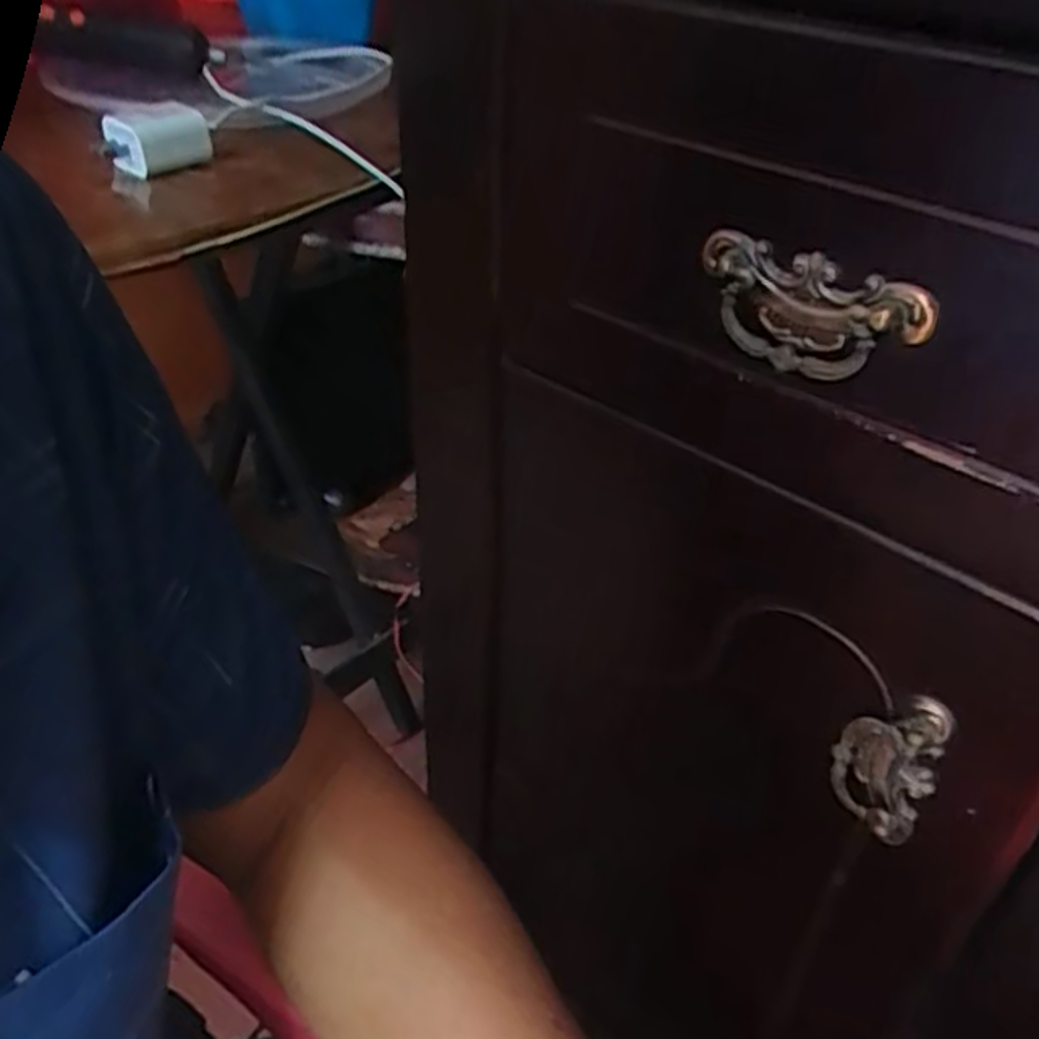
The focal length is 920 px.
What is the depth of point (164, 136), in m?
0.53
